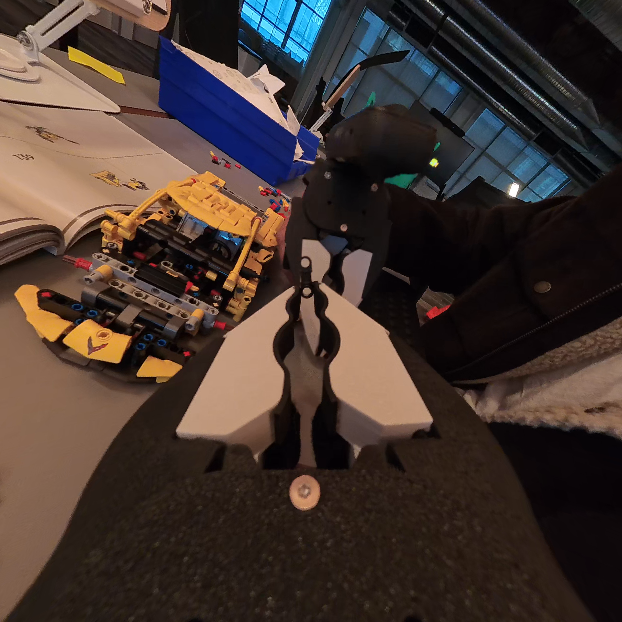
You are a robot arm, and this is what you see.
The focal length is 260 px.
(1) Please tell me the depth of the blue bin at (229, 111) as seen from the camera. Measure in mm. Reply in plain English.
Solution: Close to 475 mm.
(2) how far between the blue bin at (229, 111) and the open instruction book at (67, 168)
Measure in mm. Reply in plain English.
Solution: 354 mm
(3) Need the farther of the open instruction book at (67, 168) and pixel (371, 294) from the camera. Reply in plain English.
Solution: My answer is pixel (371, 294).
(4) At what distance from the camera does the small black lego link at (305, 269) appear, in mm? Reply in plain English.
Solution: I'd say 149 mm.
